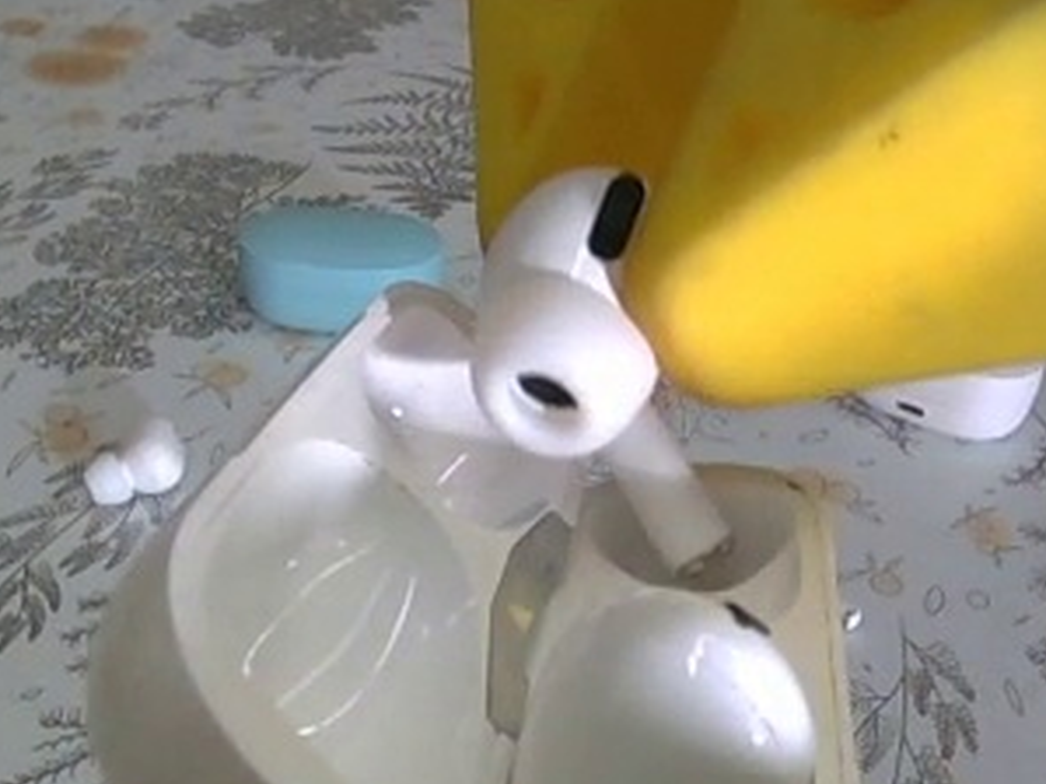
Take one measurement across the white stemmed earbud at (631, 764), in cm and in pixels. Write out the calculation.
Real span ≈ 1.5 cm
Opposite edges: (516, 764), (813, 764)
Span in the image = 813 - 516 = 297 px
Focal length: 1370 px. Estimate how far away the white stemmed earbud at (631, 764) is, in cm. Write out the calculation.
Depth = focal length × real span / span in the image = 1370 × 1.5 / 297 = 6.9 cm
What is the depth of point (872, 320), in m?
0.093
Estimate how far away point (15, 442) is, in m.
0.340
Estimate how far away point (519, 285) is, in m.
0.092
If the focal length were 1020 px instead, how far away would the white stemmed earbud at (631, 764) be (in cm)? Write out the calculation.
Depth = focal length × real span / span in the image = 1020 × 1.5 / 297 = 5.2 cm
